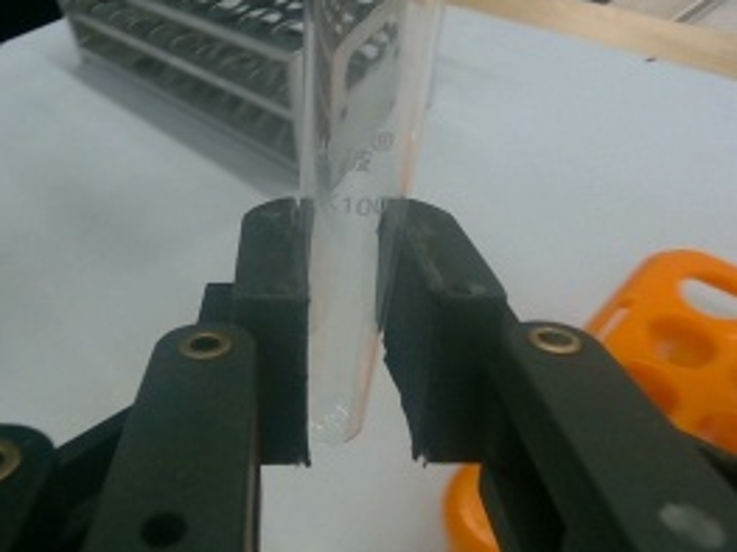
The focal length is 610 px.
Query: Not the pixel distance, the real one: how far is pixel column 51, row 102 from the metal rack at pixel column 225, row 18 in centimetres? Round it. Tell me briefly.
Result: About 17 cm apart.
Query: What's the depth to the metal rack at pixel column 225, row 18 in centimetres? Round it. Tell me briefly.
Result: The depth is 28 cm.
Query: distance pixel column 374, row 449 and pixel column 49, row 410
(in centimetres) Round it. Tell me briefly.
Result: Straight line: 12 cm.
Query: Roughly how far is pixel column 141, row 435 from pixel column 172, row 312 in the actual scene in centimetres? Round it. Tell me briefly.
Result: They're about 21 cm apart.
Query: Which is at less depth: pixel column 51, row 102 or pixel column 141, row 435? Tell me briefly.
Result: The closer one is pixel column 141, row 435.
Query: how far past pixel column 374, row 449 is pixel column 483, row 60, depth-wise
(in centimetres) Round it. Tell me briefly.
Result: By about 18 cm.
